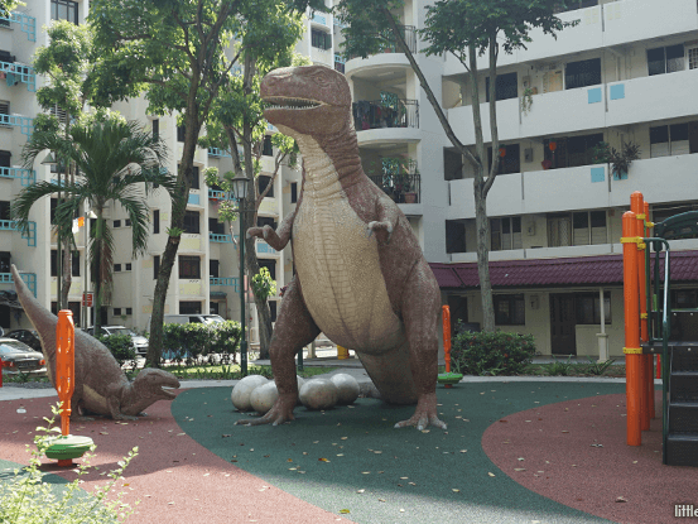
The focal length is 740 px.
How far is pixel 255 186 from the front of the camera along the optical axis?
2531 cm

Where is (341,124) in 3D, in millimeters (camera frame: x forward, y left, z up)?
(7969, 80, 1474)

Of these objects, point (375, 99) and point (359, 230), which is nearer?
point (359, 230)

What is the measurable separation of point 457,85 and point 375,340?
21.4m

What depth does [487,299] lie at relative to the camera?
1898cm

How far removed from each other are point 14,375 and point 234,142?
885 cm

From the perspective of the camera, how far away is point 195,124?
1735 centimetres

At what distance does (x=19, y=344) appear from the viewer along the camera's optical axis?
870 inches

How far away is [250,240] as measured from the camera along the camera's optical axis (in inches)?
949

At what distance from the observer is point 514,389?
41.4ft

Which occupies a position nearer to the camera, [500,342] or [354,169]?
[354,169]

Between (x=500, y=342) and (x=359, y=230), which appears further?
(x=500, y=342)

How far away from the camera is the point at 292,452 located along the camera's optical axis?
6937 mm

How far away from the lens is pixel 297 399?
9.06 metres

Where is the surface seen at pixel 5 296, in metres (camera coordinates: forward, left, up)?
(33.04, 15.00, -1.49)

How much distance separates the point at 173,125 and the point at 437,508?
34.8 m

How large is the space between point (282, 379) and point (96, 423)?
227cm

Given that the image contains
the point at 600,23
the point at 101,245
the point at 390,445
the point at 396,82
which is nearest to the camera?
the point at 390,445

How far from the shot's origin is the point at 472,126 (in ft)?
85.5

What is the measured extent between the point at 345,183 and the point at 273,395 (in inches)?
115

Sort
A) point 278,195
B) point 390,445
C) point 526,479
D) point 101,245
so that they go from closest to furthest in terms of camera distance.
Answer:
point 526,479, point 390,445, point 101,245, point 278,195

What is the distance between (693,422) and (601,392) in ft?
19.9

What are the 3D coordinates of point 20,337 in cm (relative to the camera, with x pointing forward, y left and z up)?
(2935, 1274, -294)
